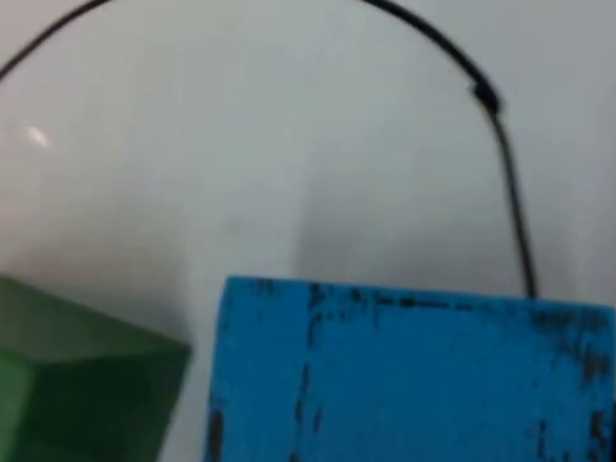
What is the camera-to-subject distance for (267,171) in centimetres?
16.0

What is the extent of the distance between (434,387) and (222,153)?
0.083 m

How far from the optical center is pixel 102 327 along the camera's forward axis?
0.149 metres

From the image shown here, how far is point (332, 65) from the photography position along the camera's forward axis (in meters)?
0.160

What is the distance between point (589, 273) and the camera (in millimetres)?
140

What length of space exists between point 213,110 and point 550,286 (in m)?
0.077

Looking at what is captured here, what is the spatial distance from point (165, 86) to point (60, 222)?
3.7cm

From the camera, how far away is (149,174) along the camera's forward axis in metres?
0.167

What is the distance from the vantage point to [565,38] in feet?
0.485

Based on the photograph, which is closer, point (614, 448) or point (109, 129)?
point (614, 448)

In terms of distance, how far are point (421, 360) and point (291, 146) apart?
0.240 feet

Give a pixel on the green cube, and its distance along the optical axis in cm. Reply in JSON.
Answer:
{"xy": [46, 411], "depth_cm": 11.3}

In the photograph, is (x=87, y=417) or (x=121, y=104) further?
(x=121, y=104)

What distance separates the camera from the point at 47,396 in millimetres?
112

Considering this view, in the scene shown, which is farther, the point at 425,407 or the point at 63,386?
the point at 63,386

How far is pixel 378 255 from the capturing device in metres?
0.151

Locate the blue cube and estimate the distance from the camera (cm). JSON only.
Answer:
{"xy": [406, 411], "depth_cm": 9.6}

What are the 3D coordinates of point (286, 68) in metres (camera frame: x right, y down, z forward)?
(-0.004, -0.034, 0.162)

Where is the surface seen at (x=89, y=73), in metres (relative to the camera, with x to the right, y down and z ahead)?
(-0.048, -0.034, 0.175)
